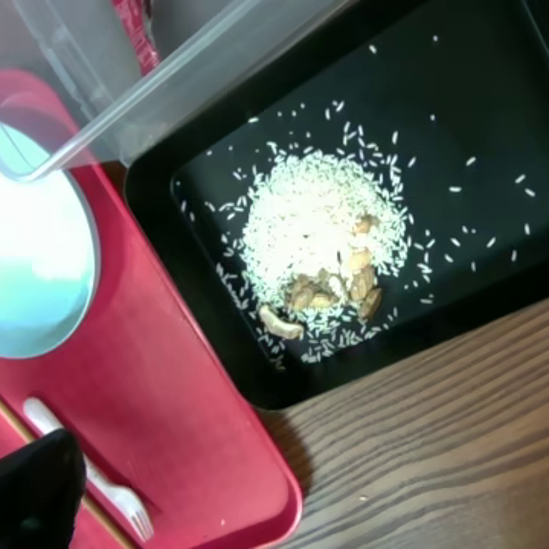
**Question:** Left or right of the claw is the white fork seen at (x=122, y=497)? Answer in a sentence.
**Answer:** To bring the tool in line with the white fork seen at (x=122, y=497), nudge it left.

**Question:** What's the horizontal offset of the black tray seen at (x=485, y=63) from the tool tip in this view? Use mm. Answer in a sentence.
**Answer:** Lining my fingers up with the black tray seen at (x=485, y=63) takes a sideways move of 92 millimeters right.

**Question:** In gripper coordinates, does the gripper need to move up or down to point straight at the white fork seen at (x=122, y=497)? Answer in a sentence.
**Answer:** For pointing at the white fork seen at (x=122, y=497), the required vertical shift in the end effector's frame is down.

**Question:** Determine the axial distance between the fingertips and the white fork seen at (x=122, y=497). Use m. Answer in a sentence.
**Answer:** The white fork seen at (x=122, y=497) lies ahead of the gripper tips, along the gripper axis, by 0.231 meters.

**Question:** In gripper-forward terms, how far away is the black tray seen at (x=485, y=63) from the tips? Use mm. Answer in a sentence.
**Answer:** For the fingertips to be even with the black tray seen at (x=485, y=63), the arm must advance 232 millimeters.

